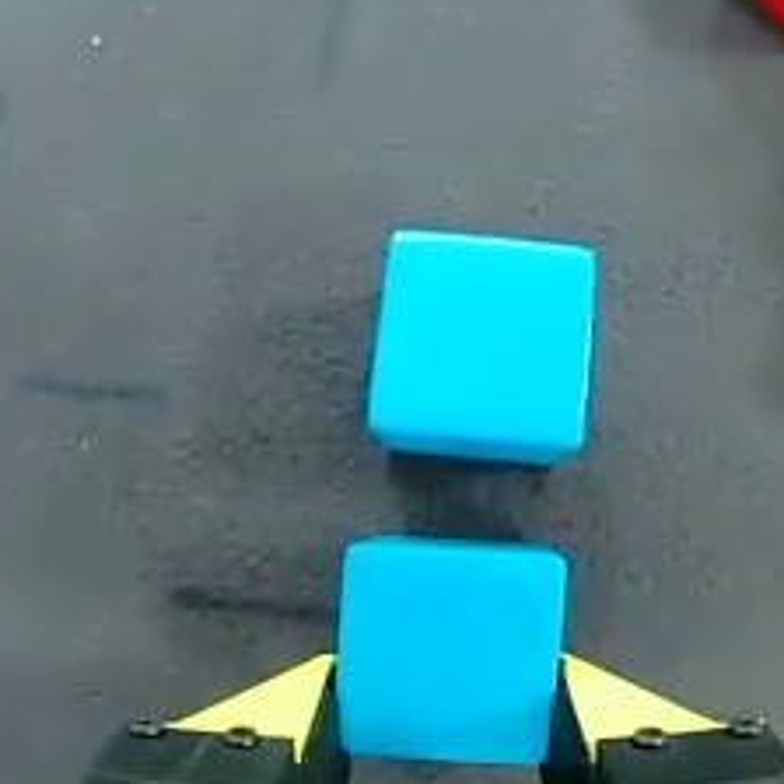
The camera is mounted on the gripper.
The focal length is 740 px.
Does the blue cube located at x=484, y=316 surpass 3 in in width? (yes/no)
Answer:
no
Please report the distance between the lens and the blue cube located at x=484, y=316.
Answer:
I'd estimate 0.11 m.
